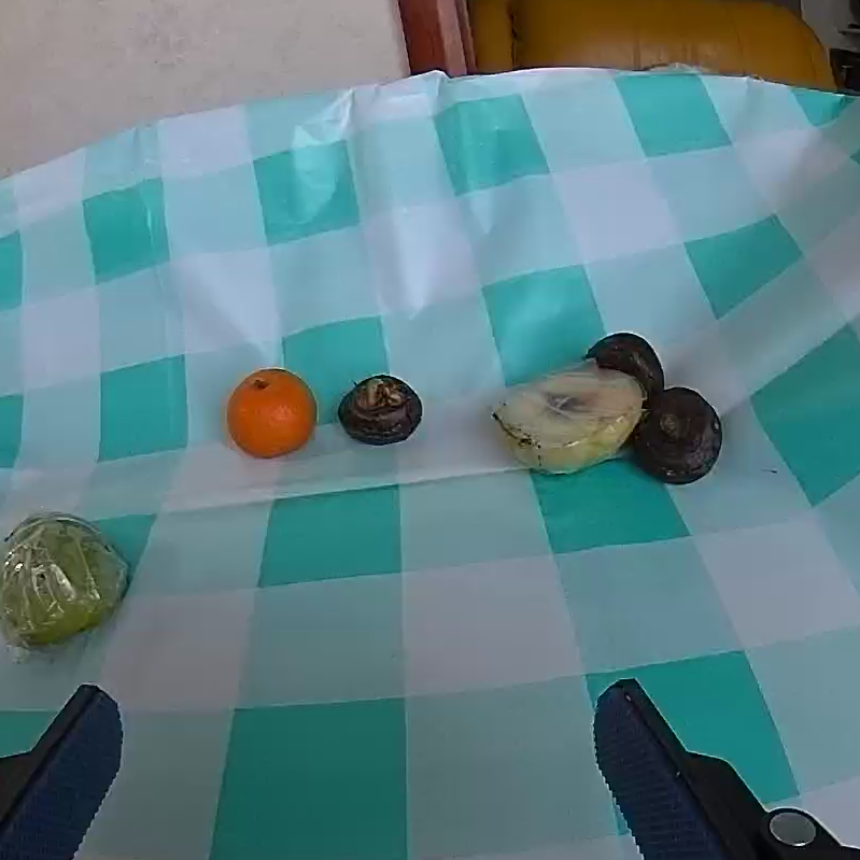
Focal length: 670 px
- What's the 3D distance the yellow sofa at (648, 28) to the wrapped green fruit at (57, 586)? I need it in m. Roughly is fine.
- 1.39 m.
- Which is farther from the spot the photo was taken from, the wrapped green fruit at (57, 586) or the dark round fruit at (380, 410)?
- The dark round fruit.
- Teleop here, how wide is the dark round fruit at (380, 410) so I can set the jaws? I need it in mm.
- 40 mm.
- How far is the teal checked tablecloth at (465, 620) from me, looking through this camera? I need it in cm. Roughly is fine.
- 23 cm.
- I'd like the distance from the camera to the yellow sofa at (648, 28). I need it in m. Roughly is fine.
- 0.94 m.
